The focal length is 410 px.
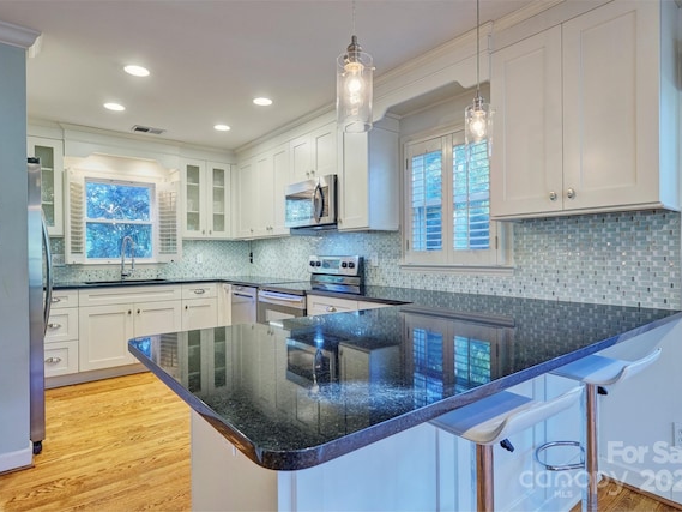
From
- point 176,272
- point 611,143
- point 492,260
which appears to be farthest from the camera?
point 176,272

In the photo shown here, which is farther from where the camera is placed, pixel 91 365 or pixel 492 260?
pixel 91 365

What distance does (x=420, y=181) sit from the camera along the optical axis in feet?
10.0

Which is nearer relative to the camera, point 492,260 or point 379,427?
point 379,427

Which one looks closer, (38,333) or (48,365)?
(38,333)

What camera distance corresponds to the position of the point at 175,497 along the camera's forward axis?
6.34 feet

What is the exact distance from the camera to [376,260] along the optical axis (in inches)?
135

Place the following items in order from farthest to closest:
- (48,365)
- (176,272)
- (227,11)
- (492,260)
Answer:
1. (176,272)
2. (48,365)
3. (492,260)
4. (227,11)

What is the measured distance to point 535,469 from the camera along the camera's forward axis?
1.63 metres

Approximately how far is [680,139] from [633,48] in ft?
1.52

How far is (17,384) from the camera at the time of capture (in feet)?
7.43

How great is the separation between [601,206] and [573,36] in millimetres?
812

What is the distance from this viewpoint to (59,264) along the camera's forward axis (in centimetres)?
405

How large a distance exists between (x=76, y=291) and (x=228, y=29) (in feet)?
8.85

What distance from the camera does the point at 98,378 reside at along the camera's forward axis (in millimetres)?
3849

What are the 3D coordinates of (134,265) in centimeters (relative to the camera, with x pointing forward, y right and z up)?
(447, -225, -11)

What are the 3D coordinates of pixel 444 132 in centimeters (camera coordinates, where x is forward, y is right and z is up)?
(287, 73, 88)

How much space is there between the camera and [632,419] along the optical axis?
200cm

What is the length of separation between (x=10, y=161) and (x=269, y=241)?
287cm

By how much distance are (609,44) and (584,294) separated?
119 centimetres

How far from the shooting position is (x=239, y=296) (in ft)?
13.7

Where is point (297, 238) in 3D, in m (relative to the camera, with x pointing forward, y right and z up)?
(4.42, -0.47, 0.20)

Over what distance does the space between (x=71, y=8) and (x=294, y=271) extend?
9.54ft
